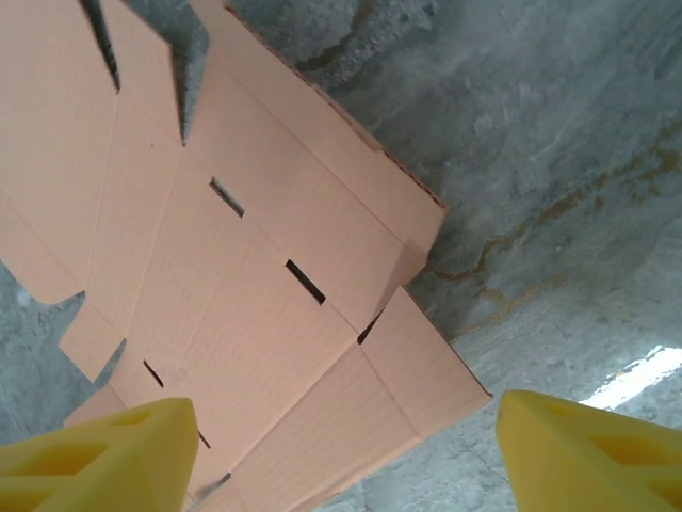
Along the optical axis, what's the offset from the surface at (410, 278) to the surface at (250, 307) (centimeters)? 4.8
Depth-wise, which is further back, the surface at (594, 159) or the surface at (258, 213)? surface at (258, 213)
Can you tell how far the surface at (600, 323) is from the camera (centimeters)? 10.7
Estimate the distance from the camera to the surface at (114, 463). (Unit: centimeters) 6.4
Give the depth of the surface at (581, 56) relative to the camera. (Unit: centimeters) 8.9
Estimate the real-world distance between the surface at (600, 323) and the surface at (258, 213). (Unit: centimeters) 11.6
